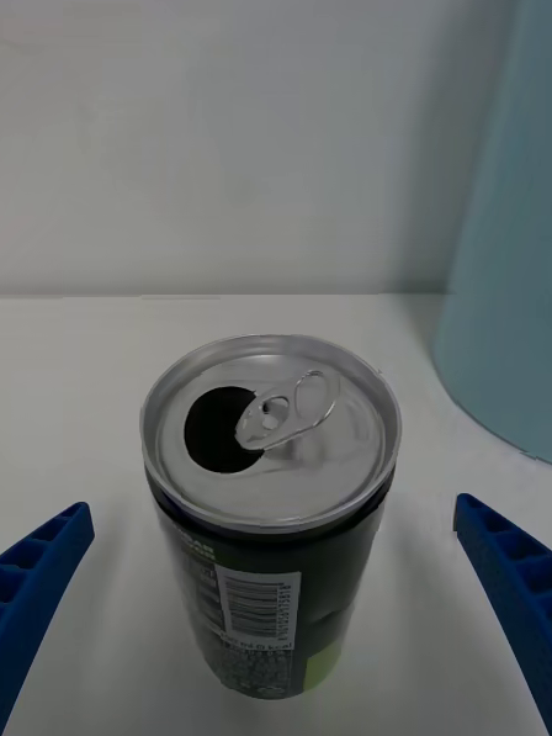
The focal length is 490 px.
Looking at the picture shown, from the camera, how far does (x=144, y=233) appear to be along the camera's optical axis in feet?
0.975

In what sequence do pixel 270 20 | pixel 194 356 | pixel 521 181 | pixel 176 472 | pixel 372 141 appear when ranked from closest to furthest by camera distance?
1. pixel 176 472
2. pixel 194 356
3. pixel 521 181
4. pixel 270 20
5. pixel 372 141

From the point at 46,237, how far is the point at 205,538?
271 millimetres

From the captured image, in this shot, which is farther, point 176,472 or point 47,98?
point 47,98

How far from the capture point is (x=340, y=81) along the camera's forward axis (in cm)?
24.4

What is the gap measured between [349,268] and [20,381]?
0.206 meters

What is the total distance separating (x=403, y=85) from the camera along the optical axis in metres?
0.246

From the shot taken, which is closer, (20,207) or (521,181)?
(521,181)

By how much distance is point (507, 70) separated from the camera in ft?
0.592

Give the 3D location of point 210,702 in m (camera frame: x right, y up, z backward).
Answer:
(-0.020, -0.103, -0.146)

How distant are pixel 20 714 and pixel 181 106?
0.265 meters

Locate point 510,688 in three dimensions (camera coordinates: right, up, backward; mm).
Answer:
(74, -101, -149)

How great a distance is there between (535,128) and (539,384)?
0.097 metres

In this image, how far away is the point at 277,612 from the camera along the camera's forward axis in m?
0.103

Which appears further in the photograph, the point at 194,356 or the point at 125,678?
the point at 125,678

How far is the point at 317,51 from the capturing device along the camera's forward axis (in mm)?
236

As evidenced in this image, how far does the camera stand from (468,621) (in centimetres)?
16.5

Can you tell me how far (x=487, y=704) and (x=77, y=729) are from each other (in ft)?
0.408

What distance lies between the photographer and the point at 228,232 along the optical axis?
0.297 m

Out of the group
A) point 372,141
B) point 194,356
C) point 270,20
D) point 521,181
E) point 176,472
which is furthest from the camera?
point 372,141

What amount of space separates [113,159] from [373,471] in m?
0.247

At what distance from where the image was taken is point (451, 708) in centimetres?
14.5

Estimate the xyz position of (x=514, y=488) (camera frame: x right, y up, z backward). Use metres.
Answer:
(0.104, -0.053, -0.209)
